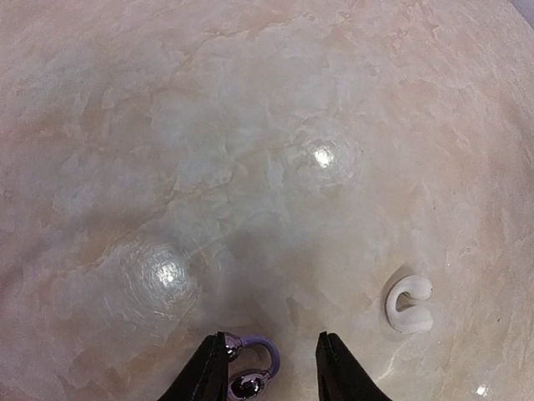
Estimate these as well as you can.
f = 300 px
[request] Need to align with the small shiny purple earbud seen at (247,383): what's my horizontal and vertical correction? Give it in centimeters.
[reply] 0.9 centimeters to the left / 2.1 centimeters down.
